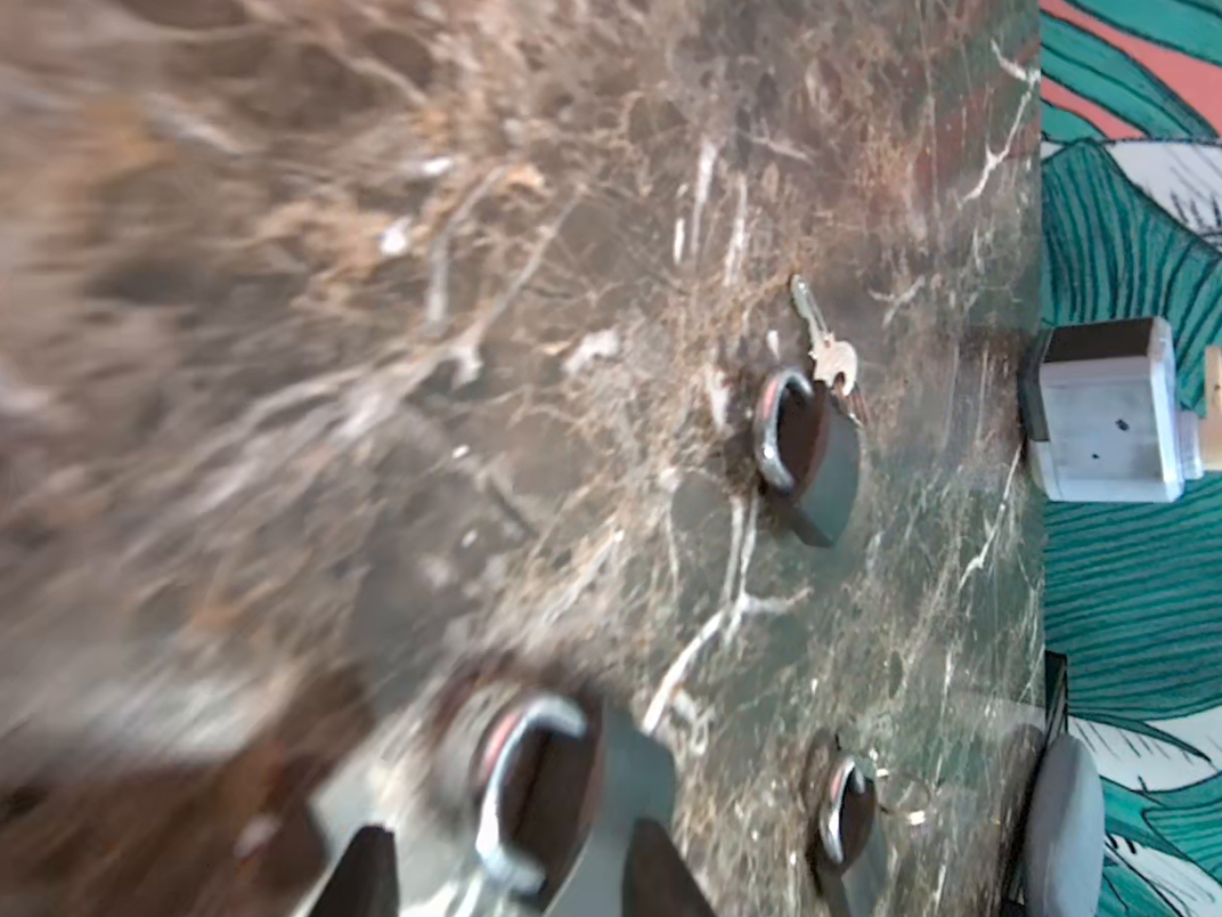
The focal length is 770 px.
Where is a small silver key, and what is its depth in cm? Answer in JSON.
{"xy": [830, 350], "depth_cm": 20.9}
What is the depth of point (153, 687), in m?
0.082
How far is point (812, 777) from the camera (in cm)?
22.2
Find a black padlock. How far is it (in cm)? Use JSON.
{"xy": [807, 440], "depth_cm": 18.4}
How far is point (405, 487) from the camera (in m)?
0.106
